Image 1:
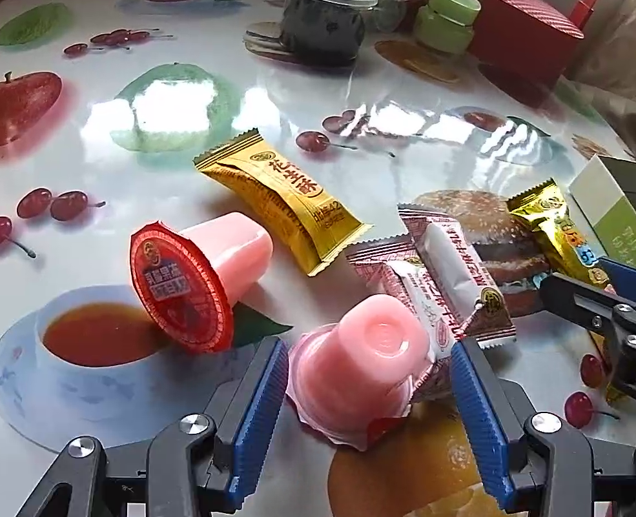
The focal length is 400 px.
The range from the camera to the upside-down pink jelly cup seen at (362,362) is 10.4 centimeters.
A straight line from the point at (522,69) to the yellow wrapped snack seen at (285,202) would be 35.9 centimeters long.
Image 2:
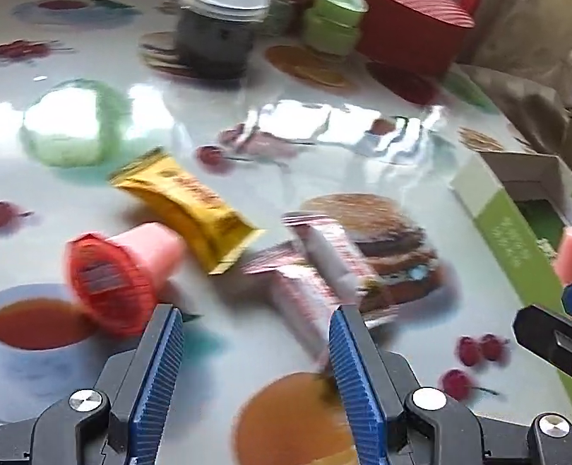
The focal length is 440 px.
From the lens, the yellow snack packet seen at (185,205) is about 20.5 centimeters away.
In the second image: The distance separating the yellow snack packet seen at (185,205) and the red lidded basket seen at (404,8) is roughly 34.4 centimeters.
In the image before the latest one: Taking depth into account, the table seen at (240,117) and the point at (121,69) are 10.0 centimeters apart.
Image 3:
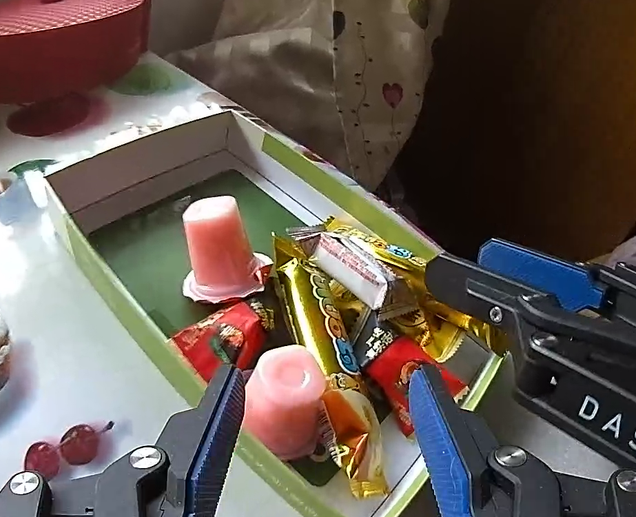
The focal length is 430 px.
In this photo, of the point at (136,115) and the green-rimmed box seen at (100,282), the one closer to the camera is the green-rimmed box seen at (100,282).
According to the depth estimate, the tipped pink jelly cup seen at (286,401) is 14.9 centimeters from the camera.
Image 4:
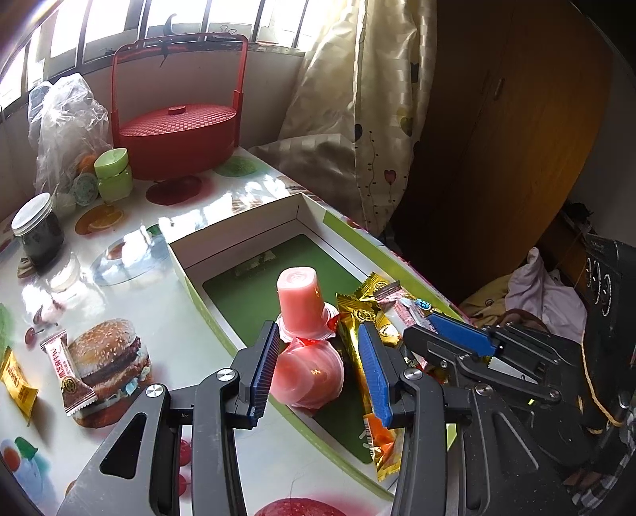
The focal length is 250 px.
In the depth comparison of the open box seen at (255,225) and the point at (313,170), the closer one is the open box seen at (255,225).
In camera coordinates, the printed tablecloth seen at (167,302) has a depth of 17.3 centimeters.
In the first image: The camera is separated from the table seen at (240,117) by 21.3 centimeters.
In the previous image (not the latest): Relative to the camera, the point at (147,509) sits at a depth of 6.3 centimeters.
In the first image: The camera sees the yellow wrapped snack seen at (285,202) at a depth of 15.6 centimeters.
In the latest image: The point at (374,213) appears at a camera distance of 58.4 centimeters.
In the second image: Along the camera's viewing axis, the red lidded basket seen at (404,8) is 40.1 centimeters out.
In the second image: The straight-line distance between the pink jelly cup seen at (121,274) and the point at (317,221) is 11.5 centimeters.
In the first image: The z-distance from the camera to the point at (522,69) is 35.6 centimeters.
